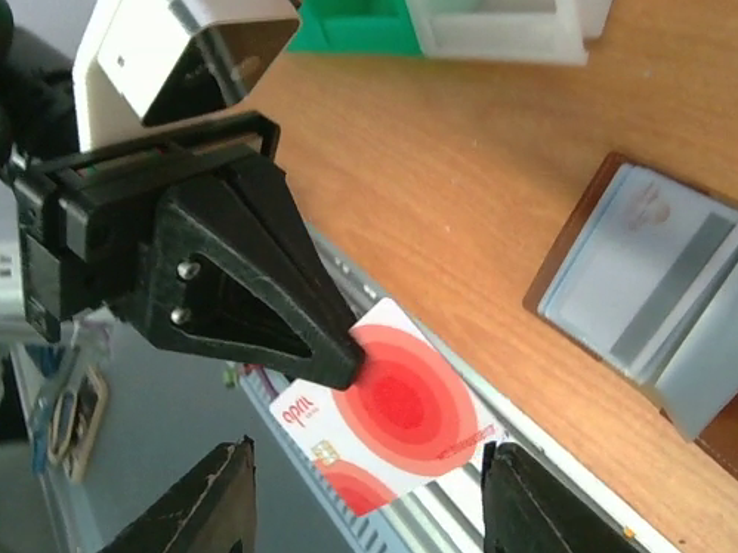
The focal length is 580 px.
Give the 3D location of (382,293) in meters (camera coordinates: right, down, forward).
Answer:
(0.010, 0.013, 0.442)

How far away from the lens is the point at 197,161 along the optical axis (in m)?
0.19

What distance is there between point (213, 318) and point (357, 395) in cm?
5.8

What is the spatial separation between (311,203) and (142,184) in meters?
0.35

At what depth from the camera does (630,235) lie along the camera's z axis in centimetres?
30.4

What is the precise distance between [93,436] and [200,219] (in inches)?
28.26

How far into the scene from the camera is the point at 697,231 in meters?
0.28

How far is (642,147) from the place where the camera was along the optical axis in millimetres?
315

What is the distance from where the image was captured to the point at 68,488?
0.82 meters

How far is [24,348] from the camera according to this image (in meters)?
0.99

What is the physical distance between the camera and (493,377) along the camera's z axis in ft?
1.20

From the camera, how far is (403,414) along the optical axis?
0.18 m

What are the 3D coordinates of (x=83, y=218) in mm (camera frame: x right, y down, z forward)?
(-78, -16, 157)

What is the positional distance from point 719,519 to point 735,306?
0.327ft

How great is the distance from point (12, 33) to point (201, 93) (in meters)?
0.09

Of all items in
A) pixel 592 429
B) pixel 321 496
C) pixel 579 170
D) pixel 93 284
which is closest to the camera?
pixel 93 284

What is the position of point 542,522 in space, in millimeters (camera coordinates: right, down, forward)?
(20, 29, 68)

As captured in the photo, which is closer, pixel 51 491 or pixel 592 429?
pixel 592 429

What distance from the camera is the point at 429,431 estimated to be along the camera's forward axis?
0.18 meters

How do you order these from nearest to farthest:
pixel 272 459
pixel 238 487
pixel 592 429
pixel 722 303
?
1. pixel 238 487
2. pixel 722 303
3. pixel 592 429
4. pixel 272 459

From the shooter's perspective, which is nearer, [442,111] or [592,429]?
[592,429]

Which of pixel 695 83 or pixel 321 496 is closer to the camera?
pixel 695 83

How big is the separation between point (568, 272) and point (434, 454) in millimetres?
181
